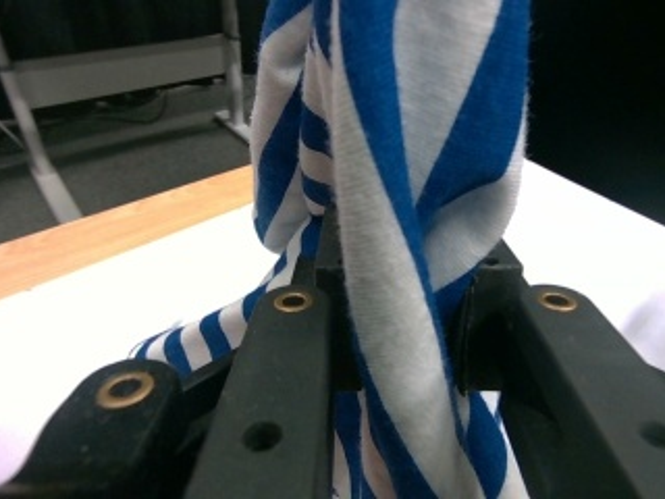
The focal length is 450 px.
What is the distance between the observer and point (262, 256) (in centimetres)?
44.8

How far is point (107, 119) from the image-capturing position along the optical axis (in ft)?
6.608

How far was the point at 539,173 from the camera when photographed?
61.8cm

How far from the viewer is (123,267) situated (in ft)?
1.396

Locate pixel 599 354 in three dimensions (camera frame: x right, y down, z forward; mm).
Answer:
(39, 15, 62)

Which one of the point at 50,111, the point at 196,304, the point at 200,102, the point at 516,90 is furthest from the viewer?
the point at 200,102

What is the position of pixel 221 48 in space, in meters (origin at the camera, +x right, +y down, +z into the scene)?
(-0.428, -0.780, 1.786)

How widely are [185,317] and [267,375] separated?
0.343 meters

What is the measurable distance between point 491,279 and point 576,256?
18.52 inches

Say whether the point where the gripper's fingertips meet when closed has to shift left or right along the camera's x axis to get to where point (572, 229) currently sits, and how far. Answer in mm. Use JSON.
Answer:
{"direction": "right", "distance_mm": 269}

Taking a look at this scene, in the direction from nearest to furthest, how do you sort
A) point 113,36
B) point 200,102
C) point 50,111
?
1. point 113,36
2. point 50,111
3. point 200,102

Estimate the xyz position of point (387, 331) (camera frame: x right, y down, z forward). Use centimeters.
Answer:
(0.8, 1.2, 6.6)

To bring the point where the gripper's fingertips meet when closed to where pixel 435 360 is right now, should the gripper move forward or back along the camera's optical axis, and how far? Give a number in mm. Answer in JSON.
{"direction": "back", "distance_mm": 41}

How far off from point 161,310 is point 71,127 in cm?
187.7

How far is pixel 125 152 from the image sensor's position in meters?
1.807

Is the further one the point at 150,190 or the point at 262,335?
the point at 150,190

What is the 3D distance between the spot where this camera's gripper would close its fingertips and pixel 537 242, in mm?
441

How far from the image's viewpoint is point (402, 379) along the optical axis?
2.67 inches

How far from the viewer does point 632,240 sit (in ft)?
1.679

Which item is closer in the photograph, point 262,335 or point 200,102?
point 262,335

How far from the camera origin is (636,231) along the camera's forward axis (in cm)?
52.5

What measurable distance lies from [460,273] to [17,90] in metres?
1.842

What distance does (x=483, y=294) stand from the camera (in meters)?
0.079

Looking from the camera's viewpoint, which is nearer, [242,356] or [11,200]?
[242,356]

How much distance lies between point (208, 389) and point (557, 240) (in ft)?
1.686

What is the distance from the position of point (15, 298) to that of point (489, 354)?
0.423 meters

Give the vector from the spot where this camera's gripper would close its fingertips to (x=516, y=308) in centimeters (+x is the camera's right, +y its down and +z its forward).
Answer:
(1.4, 0.8, -3.4)
